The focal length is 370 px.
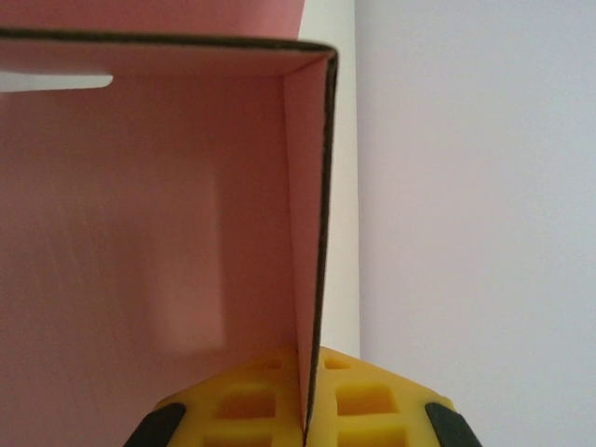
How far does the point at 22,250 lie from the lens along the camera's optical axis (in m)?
0.081

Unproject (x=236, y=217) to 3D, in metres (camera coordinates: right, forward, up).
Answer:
(-0.015, 0.086, 0.001)

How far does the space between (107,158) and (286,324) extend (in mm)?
57

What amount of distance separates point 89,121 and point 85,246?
0.092 feet

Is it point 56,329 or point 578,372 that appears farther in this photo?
point 578,372

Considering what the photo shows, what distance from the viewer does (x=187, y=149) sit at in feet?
0.265

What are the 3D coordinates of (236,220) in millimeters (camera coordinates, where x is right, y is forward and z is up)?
(-15, 86, 1)

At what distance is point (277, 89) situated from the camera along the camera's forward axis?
80mm

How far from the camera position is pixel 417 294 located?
48.7 cm

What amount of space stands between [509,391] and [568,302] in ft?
0.460

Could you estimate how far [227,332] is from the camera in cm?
9.4

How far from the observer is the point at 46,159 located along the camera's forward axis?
0.076 metres

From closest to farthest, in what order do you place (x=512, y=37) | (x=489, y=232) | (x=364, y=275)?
(x=512, y=37), (x=489, y=232), (x=364, y=275)

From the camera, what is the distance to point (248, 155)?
0.083 meters

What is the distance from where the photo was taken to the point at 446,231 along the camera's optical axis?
45.3 cm

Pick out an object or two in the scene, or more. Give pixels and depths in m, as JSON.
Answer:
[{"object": "paper box", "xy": [141, 214], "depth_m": 0.083}]

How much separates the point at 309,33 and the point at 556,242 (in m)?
0.348

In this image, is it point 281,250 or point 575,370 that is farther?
point 575,370
